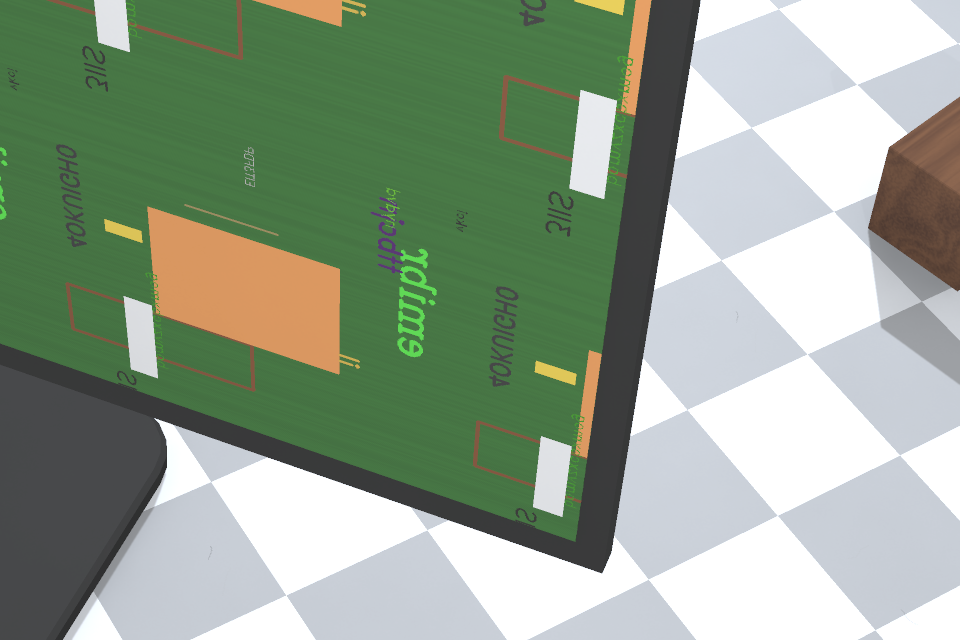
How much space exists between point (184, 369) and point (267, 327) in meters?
0.041

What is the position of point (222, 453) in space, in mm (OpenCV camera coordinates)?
(-95, 49, 820)

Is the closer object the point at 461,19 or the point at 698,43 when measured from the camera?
the point at 461,19

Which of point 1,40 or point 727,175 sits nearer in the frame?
point 1,40

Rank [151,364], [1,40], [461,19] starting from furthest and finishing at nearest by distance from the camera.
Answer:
[151,364] > [1,40] > [461,19]

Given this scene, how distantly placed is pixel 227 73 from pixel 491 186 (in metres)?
0.071

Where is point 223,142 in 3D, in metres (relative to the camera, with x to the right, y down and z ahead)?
(-0.065, -0.045, 0.566)

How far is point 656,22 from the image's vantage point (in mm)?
486

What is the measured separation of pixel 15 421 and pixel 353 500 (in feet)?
0.416

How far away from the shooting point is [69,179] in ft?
1.967

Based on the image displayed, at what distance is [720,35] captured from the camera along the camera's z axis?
0.992m

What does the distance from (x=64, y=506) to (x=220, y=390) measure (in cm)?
17.0

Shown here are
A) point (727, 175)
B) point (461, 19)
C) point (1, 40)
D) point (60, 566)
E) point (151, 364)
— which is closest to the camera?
point (461, 19)

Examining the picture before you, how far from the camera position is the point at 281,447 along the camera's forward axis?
65.1cm

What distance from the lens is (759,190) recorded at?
3.043 feet

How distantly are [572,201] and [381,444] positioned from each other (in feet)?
0.414

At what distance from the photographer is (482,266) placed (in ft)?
1.844

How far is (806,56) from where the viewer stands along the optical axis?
3.234 feet

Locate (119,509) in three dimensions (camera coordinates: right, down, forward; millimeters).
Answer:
(-128, 67, 789)

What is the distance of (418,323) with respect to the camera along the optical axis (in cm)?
58.7

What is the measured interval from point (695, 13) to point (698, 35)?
1.676 ft

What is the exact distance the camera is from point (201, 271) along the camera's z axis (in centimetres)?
60.6
